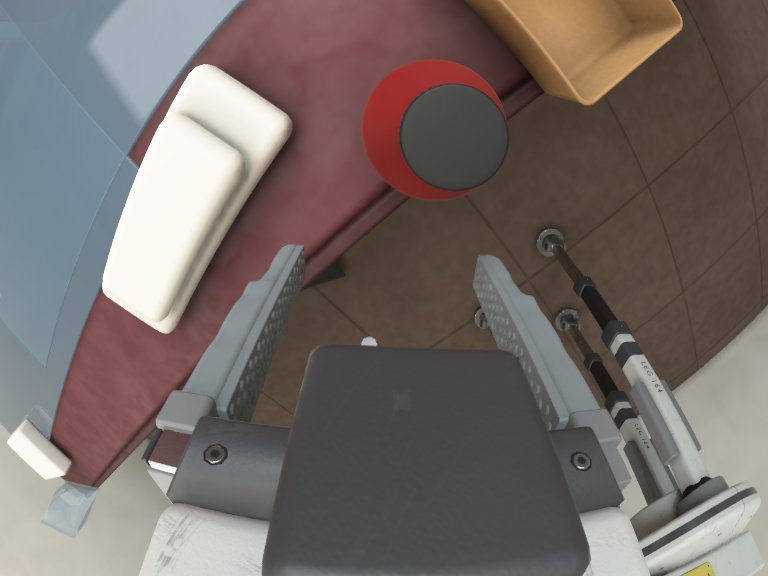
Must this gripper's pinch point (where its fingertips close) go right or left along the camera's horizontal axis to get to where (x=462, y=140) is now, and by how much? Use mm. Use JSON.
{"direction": "right", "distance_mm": 20}

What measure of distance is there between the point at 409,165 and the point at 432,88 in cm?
2.5

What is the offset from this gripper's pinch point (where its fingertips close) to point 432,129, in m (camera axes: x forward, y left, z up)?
(-0.070, -0.011, 0.036)

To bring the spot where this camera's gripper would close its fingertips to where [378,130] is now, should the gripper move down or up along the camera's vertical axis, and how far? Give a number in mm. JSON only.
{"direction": "up", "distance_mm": 55}

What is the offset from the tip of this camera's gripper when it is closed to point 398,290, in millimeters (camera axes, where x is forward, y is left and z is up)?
(989, -43, -19)

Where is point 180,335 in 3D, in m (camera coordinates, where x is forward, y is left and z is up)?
(0.340, 0.218, -0.051)

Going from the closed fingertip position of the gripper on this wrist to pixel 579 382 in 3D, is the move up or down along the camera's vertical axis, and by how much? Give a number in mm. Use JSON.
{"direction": "down", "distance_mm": 37}

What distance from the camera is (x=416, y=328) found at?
1.229 m

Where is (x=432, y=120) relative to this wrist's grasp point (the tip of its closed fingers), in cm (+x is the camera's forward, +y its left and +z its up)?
(-7.1, -1.1, 3.9)

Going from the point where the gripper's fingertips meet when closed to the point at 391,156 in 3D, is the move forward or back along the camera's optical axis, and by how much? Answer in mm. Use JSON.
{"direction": "back", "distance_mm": 27}

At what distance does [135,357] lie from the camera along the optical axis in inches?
14.17

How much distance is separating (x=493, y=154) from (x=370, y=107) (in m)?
0.071

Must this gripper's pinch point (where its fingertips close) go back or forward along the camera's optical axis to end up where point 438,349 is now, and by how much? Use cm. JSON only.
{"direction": "back", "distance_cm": 11.7}

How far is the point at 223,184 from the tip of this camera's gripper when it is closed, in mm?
128

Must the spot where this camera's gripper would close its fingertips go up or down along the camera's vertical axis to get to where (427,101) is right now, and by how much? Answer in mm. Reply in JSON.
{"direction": "up", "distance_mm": 44}

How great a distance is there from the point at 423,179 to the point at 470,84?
0.059 meters

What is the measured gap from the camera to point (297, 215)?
27.7 cm

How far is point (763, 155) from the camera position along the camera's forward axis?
2.690 ft

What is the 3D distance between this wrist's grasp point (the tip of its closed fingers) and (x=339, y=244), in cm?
12.7

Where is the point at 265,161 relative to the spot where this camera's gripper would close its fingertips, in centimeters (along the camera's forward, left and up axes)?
(6.2, 8.6, 7.8)
